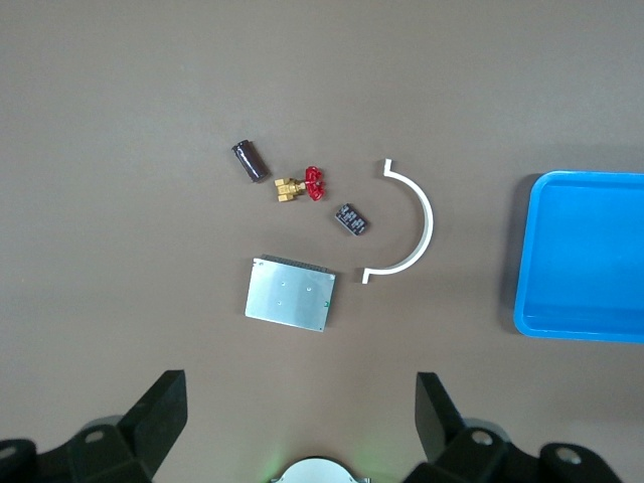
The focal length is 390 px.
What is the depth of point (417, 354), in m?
0.666
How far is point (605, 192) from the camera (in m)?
0.601
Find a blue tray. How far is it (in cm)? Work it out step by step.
Pixel: (580, 291)
Edges: (578, 338), (584, 172)
Apparent span = sqrt((584 - 578)^2 + (338 - 172)^2) = 166 px
Physical span ≈ 26.0 cm
Depth = focal length * physical span / apparent span = 390 * 26.0 / 166 = 61.1 cm
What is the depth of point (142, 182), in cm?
63.1
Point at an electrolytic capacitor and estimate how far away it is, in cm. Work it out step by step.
Pixel: (245, 150)
Edges: (239, 142), (263, 178)
Apparent span = sqrt((263 - 239)^2 + (178 - 142)^2) = 43 px
Physical span ≈ 6.5 cm
Depth = focal length * physical span / apparent span = 390 * 6.5 / 43 = 59.0 cm
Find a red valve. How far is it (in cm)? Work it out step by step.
Pixel: (314, 181)
Edges: (311, 166), (318, 199)
Apparent span = sqrt((318 - 311)^2 + (199 - 166)^2) = 34 px
Physical span ≈ 5.1 cm
Depth = focal length * physical span / apparent span = 390 * 5.1 / 34 = 58.5 cm
